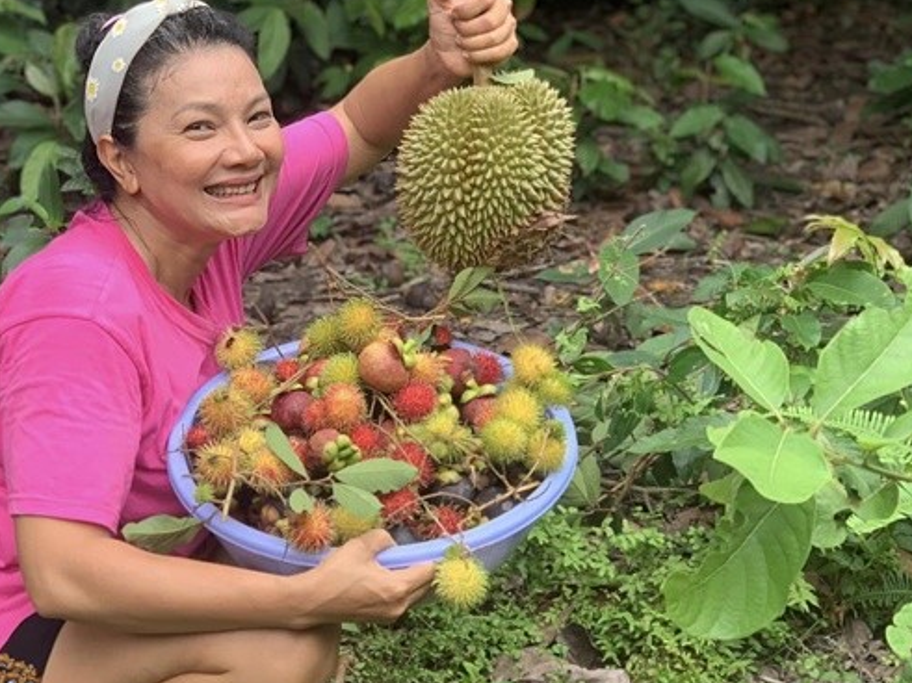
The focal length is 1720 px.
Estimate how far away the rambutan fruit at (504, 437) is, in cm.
248.2
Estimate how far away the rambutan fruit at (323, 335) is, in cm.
267.2
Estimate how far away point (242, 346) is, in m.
2.617
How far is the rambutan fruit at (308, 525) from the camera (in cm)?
236.7
